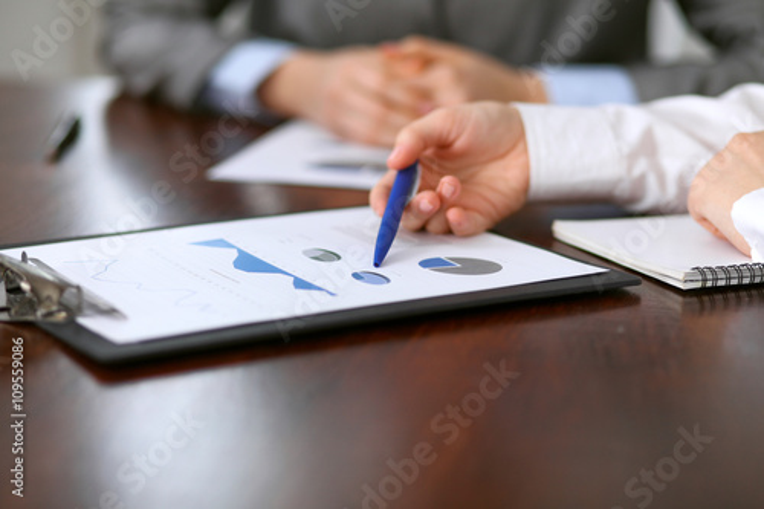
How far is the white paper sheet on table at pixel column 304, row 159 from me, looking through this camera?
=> approximately 1.38 m
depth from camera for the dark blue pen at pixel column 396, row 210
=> approximately 1.04 m
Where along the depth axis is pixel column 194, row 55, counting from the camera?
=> approximately 1.73 m
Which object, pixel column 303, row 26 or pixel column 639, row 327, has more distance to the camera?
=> pixel column 303, row 26
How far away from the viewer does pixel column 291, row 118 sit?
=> approximately 1.67 m
